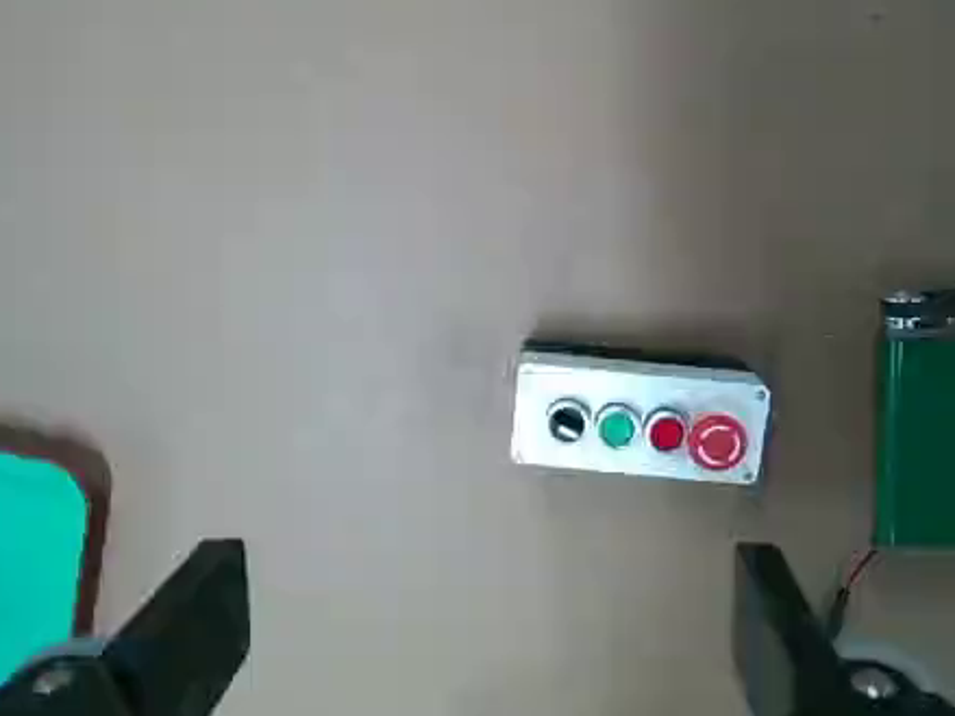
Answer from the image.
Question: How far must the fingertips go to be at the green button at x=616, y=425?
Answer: 41.0 centimeters

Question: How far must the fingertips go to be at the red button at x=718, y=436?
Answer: 41.8 centimeters

